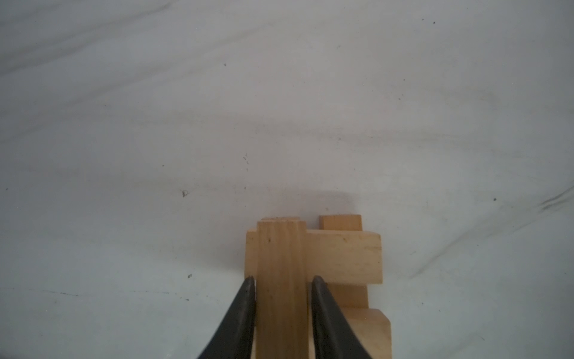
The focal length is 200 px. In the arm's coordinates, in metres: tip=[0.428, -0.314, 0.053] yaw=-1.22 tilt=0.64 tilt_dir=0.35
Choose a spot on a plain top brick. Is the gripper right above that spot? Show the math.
Plain top brick: at (281, 248)
Where the gripper would land: (282, 290)
Gap right in the image ≈ -0.001 m
Gap up in the image ≈ 0.018 m
Image right, in the arm's axes = (cos(yaw), sin(yaw)) = (cos(-1.22), sin(-1.22)) = (0.344, -0.939)
Image up, in the arm's axes = (-sin(yaw), cos(yaw)) = (0.939, 0.344)
Move = gap right * image right + gap up * image up = -0.001 * (0.344, -0.939) + 0.018 * (0.939, 0.344) = (0.017, 0.007) m
New position = tip + move = (0.428, -0.314) + (0.017, 0.007) = (0.445, -0.307) m
Length of the move = sqrt(0.017^2 + 0.007^2) = 0.018 m
Lined up (within 0.02 m)? 0.018 < 0.02, so yes
